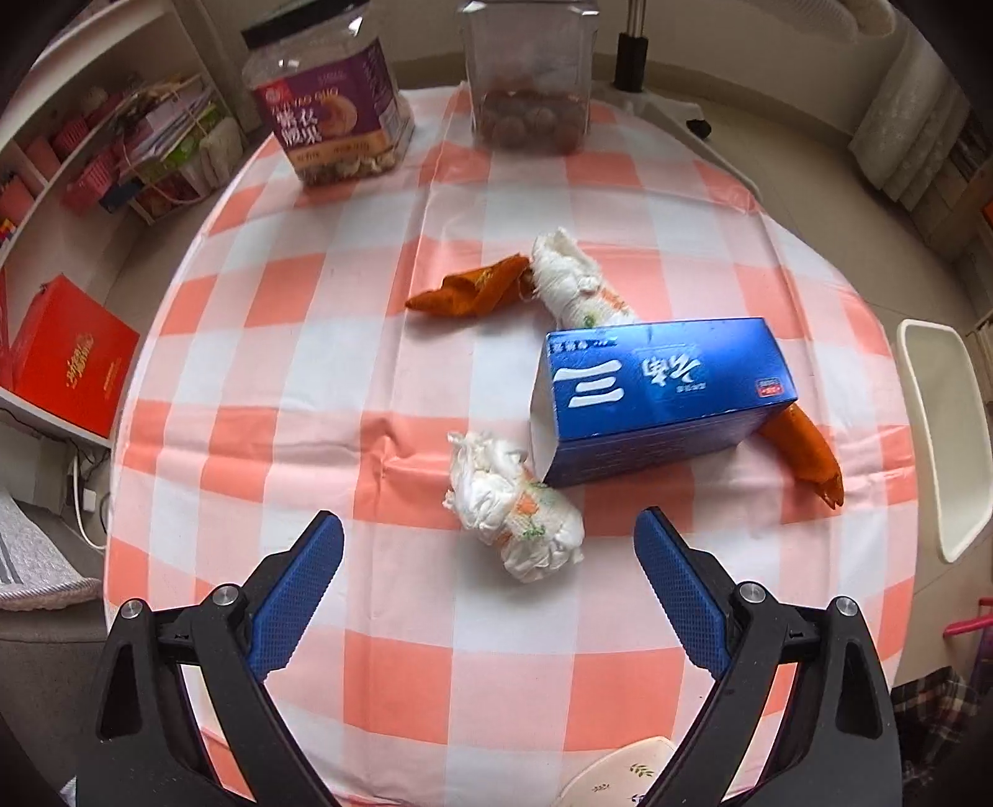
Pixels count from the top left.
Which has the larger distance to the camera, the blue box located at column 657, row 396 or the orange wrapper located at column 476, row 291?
the orange wrapper
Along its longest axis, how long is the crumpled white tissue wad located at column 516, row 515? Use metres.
around 0.065 metres
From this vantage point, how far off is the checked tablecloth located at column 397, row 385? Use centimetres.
around 19.2 centimetres
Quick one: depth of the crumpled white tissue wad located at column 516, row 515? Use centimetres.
around 13.3 centimetres
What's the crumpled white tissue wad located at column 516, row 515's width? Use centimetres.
around 3.1 centimetres
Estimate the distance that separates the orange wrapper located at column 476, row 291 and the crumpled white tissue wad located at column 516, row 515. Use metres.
around 0.115 metres
